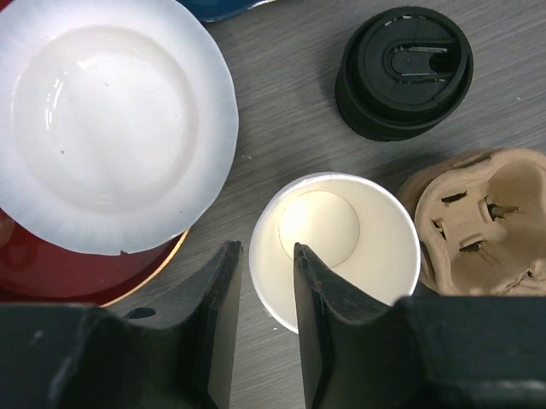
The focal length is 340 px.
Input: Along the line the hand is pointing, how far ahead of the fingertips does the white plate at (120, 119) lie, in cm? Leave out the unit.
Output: 15.7
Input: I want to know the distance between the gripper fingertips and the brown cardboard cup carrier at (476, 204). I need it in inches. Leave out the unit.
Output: 8.0
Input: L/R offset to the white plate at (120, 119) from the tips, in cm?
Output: 12.5 to the left
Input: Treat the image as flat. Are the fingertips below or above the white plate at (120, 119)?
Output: below
